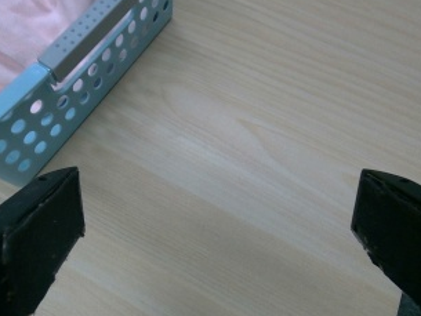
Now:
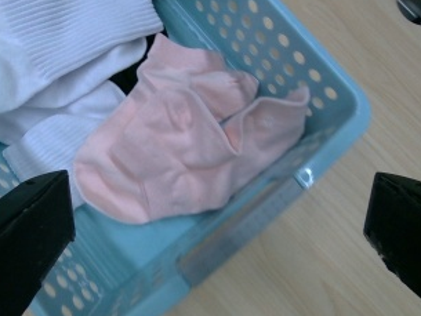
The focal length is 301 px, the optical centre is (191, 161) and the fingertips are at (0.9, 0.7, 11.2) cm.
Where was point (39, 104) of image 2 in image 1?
out of view
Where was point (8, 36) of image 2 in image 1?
out of view
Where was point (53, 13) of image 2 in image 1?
out of view
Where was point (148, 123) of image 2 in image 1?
[11, 7]
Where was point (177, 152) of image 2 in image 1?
[49, 31]
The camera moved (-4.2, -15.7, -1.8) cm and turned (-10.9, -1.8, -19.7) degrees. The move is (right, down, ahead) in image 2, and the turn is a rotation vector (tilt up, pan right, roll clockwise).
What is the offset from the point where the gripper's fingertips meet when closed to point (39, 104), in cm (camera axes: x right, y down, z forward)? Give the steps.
Match in image 1: out of view, so can't triangulate
Depth: about 22.2 cm
Right of the camera = (x - centre x) * depth / focal length = (39 - 191) * 22.2 / 301 = -11.2 cm
Down from the camera = (y - centre y) * depth / focal length = (104 - 161) * 22.2 / 301 = -4.2 cm
From the fingertips = (right, down, depth) - fingertips = (-11.2, -4.2, 22.2) - (0.9, 0.7, 11.2) = (-12.1, -4.9, 11.0) cm
Between the fingers? no
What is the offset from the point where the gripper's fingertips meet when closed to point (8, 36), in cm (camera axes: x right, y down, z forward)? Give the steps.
Match in image 1: out of view, so can't triangulate
Depth: about 19.9 cm
Right of the camera = (x - centre x) * depth / focal length = (8 - 191) * 19.9 / 301 = -12.1 cm
Down from the camera = (y - centre y) * depth / focal length = (36 - 161) * 19.9 / 301 = -8.3 cm
From the fingertips = (right, down, depth) - fingertips = (-12.1, -8.3, 19.9) - (0.9, 0.7, 11.2) = (-13.0, -9.0, 8.7) cm
Between the fingers? no
